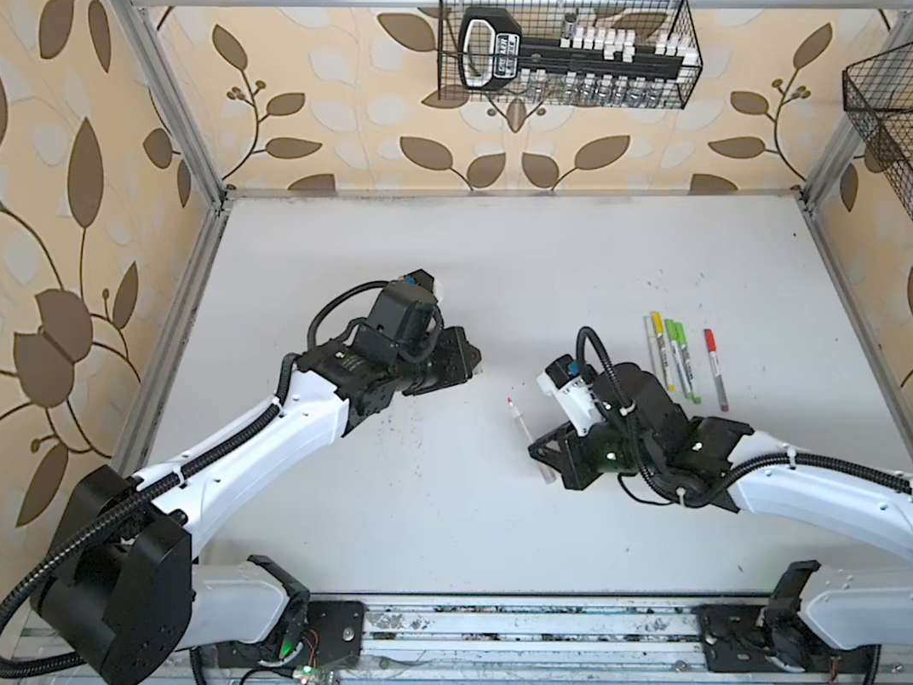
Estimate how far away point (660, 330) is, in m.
1.028
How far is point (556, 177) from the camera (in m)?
1.258
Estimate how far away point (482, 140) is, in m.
1.188
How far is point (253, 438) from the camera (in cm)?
50.3
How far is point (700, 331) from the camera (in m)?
1.033
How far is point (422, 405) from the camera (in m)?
0.955
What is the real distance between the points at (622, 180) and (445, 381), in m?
0.676
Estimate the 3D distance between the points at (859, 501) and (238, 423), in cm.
50.1
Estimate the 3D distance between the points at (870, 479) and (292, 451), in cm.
47.3
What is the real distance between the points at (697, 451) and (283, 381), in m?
0.402
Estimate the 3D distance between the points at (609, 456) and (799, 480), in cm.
21.5
